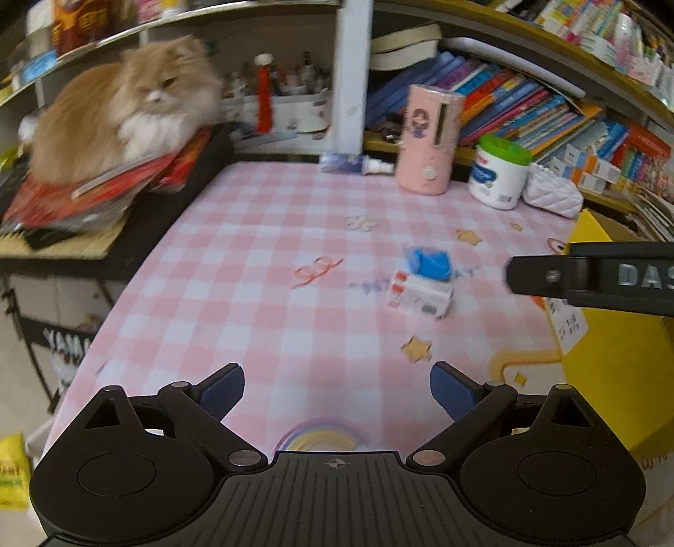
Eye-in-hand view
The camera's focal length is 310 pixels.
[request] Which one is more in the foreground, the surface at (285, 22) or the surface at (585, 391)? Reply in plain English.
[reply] Looks like the surface at (585, 391).
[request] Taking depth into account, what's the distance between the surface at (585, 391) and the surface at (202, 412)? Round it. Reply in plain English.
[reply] Best guess: 28 cm.
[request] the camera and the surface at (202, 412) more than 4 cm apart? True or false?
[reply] true
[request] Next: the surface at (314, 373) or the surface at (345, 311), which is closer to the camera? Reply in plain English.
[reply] Closer: the surface at (314, 373)
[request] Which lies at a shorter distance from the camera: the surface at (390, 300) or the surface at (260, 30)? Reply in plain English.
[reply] the surface at (390, 300)
